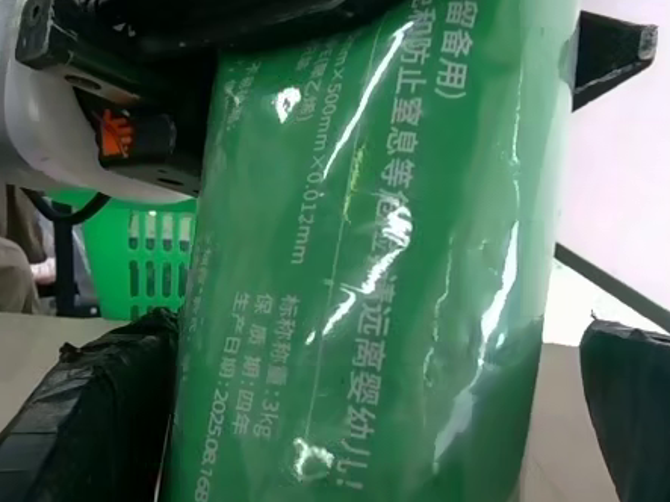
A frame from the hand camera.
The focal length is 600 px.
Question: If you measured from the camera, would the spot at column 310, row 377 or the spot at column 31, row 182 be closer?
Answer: spot at column 310, row 377

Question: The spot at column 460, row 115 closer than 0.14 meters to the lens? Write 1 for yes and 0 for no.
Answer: 1

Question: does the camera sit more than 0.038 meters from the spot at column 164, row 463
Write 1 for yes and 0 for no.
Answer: 1

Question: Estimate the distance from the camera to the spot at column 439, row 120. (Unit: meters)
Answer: 0.071

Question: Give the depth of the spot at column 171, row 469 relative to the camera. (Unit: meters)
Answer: 0.075

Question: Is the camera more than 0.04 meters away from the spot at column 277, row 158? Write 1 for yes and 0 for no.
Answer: 1

